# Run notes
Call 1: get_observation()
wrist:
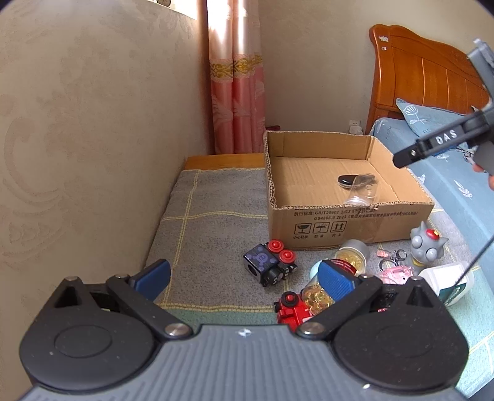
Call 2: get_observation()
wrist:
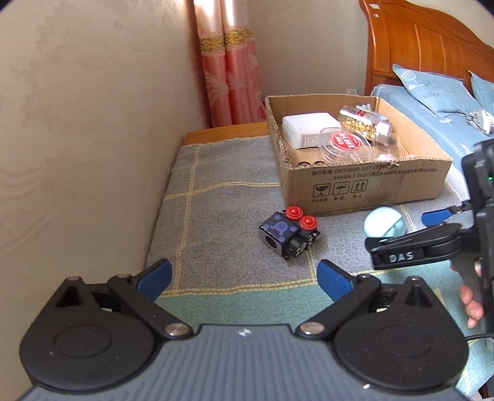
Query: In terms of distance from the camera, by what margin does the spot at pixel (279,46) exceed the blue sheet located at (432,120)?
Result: Approx. 37.3 cm
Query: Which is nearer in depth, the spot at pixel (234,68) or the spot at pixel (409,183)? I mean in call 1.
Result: The spot at pixel (409,183)
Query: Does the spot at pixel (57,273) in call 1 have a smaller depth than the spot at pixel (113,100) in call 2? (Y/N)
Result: Y
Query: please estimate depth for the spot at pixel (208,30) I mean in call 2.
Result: Approx. 50.5 cm
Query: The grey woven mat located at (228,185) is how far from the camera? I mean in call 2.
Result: Approx. 32.4 cm
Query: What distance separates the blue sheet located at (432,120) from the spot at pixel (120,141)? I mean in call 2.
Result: Approx. 110.8 cm
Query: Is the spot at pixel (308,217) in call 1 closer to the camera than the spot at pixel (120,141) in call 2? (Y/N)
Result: N
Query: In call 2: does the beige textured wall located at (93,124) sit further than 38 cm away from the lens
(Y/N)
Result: N
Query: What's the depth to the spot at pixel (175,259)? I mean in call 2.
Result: Approx. 25.1 cm
